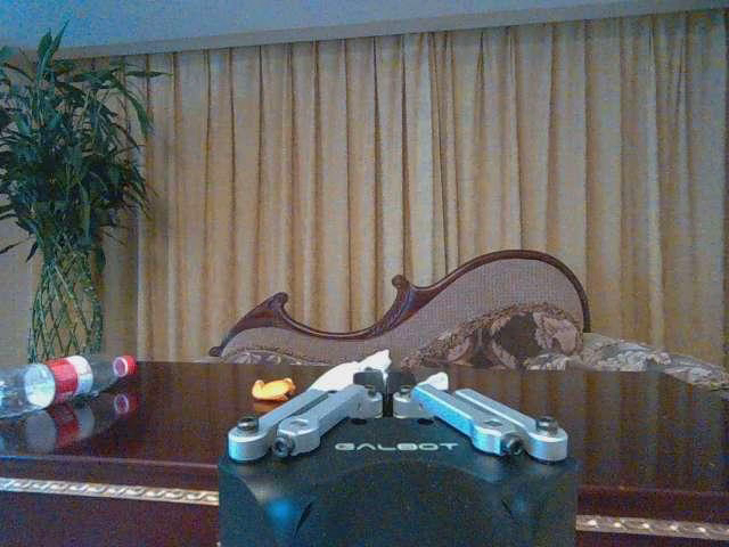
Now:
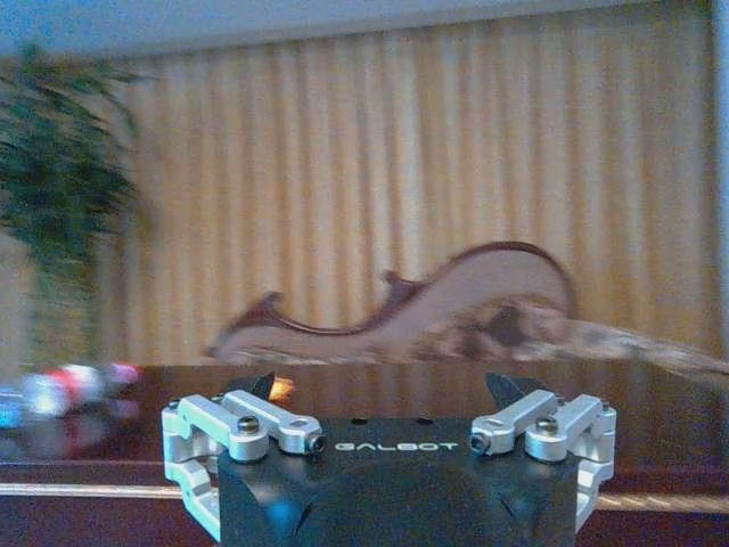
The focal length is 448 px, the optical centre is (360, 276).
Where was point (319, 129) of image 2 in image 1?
[333, 131]
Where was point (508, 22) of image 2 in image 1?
[528, 28]
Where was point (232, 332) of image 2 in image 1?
[237, 332]
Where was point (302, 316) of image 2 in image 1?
[308, 318]
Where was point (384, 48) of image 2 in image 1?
[402, 51]
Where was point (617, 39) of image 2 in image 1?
[640, 48]
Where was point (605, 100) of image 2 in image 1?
[625, 110]
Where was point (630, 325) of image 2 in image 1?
[646, 339]
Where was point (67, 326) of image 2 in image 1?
[72, 319]
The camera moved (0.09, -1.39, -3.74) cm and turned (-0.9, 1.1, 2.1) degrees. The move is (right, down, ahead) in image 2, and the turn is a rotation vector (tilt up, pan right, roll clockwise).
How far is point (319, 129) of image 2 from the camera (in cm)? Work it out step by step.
In image 1: (333, 131)
Lens distortion: small
Corrected for the turn = (333, 131) rotated by (0.9, -1.1, -2.1) degrees = (319, 124)
Parallax in y = 124 - 129 = -5 px, too small to triangulate
Depth ≈ 263.2 cm
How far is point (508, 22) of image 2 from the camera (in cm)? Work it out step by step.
In image 1: (528, 28)
Lens distortion: small
Corrected for the turn = (528, 28) rotated by (0.9, -1.1, -2.1) degrees = (510, 15)
Parallax in y = 15 - 22 = -7 px, too small to triangulate
Depth ≈ 252.2 cm
